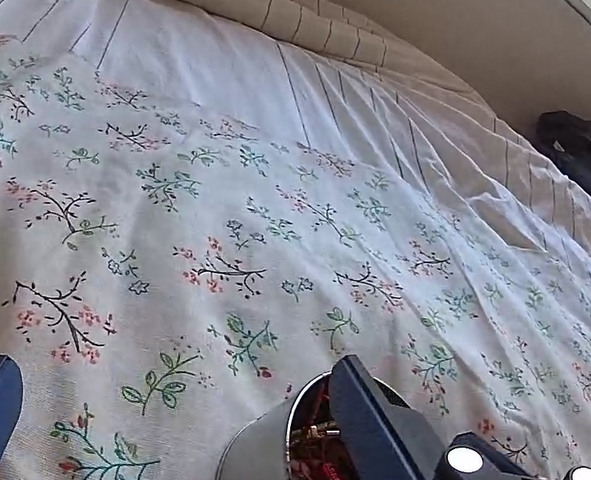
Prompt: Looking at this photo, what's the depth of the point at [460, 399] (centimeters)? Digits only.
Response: 28.6

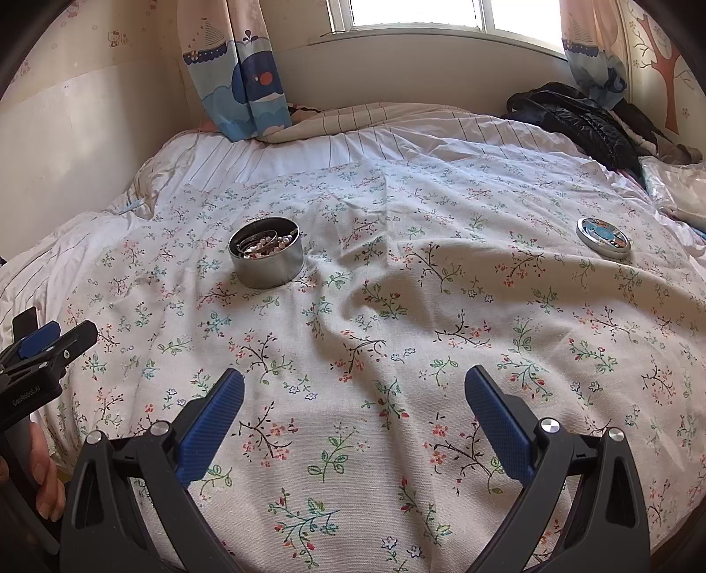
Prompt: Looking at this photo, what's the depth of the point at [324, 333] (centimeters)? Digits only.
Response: 25.2

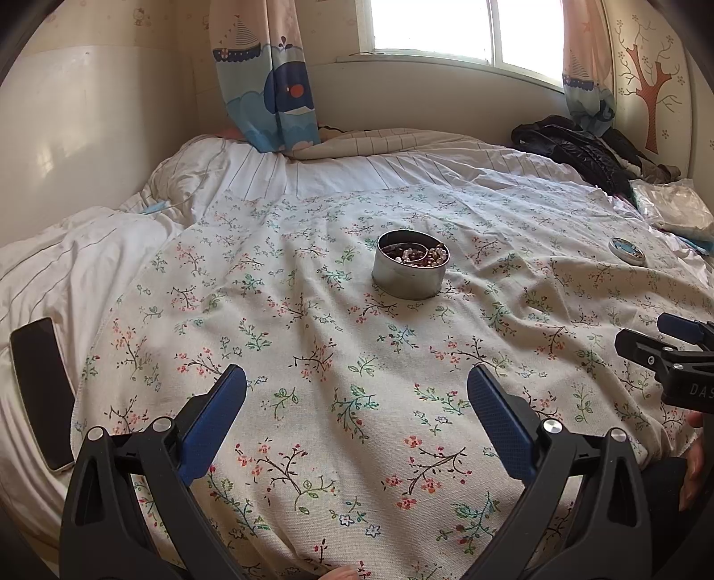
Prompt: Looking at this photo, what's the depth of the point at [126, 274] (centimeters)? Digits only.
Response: 27.3

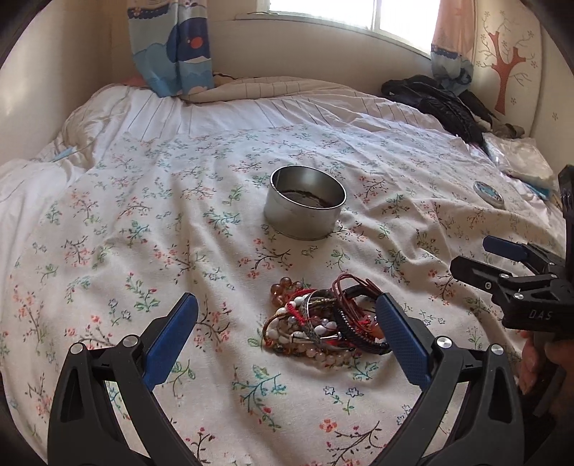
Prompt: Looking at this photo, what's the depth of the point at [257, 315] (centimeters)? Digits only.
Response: 18.8

